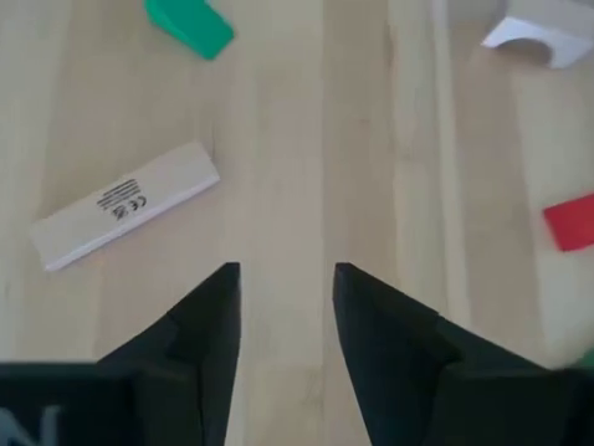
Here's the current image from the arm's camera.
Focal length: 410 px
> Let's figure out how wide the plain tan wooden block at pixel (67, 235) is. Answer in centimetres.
My estimate is 3.1 cm.
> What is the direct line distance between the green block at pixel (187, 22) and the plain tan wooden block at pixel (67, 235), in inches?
About 6.6 in, straight-line.
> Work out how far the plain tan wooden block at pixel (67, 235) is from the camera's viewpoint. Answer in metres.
The camera is 0.249 m from the plain tan wooden block at pixel (67, 235).
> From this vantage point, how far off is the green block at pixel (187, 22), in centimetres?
Roughly 28.5 cm.
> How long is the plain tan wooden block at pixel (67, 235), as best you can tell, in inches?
Maybe 4.7 in.
